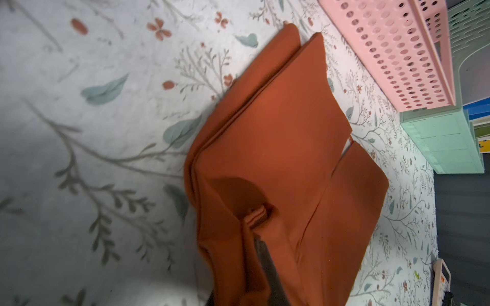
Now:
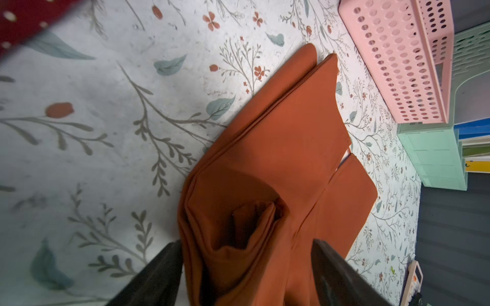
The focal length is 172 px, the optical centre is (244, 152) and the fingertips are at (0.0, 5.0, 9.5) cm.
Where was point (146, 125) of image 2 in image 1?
[76, 173]
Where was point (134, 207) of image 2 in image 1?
[67, 288]
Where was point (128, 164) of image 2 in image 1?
[50, 231]
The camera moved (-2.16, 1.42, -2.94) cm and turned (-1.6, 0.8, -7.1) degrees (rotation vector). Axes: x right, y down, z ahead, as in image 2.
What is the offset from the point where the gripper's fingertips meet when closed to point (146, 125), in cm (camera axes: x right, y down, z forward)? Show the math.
Same point in image 1: (76, 173)
Lens distortion: small
Corrected for the turn = (76, 173) rotated by (1.6, -0.8, 7.1) degrees = (70, 147)
Parallax in x = 70 - 146 = -76 px
Pixels from centre = 70 - 244 = -174 px
Depth = (focal length × move right - pixels from centre × move ahead) / parallax = (172 × (-2.16) - (-174) × (-2.94)) / (-76) = (-371.52 - 511.56) / (-76) = -883.08 / (-76) = 11.6 cm
Right of the camera = (x - centre x) × depth / focal length = (146 - 244) × 11.6 / 172 = -6.6 cm
Down from the camera = (y - centre y) × depth / focal length = (125 - 152) × 11.6 / 172 = -1.8 cm
Offset = (right, down, depth) - fingertips = (-6.6, -1.8, 11.6) - (0.0, 5.0, 9.5) = (-6.6, -6.8, 2.1) cm
If I closed now, would that point be between the fingertips? no
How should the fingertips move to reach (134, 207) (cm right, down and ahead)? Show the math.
Same point in image 1: (67, 288)
Lens distortion: small
Corrected for the turn = (67, 288) rotated by (1.6, -0.8, 7.1) degrees = (50, 260)
Parallax in x = 50 - 134 = -84 px
Pixels from centre = 50 - 244 = -194 px
Depth = (focal length × move right - pixels from centre × move ahead) / parallax = (172 × (-2.16) - (-194) × (-2.94)) / (-84) = (-371.52 - 570.36) / (-84) = -941.88 / (-84) = 11.2 cm
Right of the camera ≈ -7.1 cm
Down from the camera ≈ 3.4 cm
Offset = (right, down, depth) - fingertips = (-7.1, 3.4, 11.2) - (0.0, 5.0, 9.5) = (-7.1, -1.6, 1.7) cm
If I closed now, would that point be between the fingertips? no
